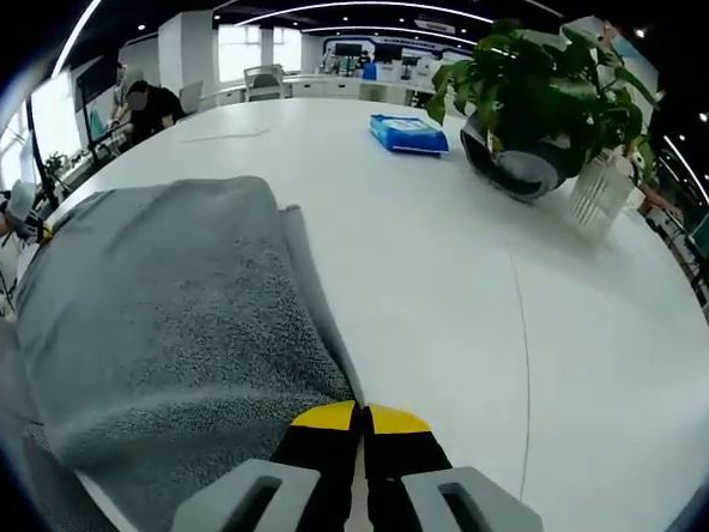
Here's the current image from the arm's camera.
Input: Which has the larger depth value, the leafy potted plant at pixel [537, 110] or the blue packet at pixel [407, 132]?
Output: blue packet
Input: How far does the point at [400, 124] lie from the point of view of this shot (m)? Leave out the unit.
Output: 0.417
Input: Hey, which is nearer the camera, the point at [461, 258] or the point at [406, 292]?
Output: point at [406, 292]
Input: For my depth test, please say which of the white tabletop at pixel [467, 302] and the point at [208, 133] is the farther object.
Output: point at [208, 133]
